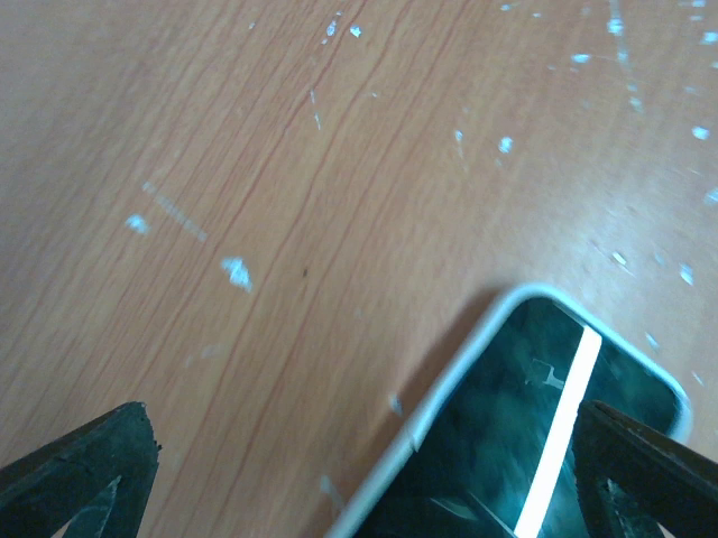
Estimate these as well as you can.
(1) Left/right offset of the phone with respect to the end effector?
Solution: 3.8 cm to the right.
(2) How far is it, along the gripper's heading, from the fingertips to the phone?
Solution: Approx. 3.3 cm.
(3) What vertical jog, in the tool frame, puts the fingertips in line with the phone?
Solution: 4.7 cm down.
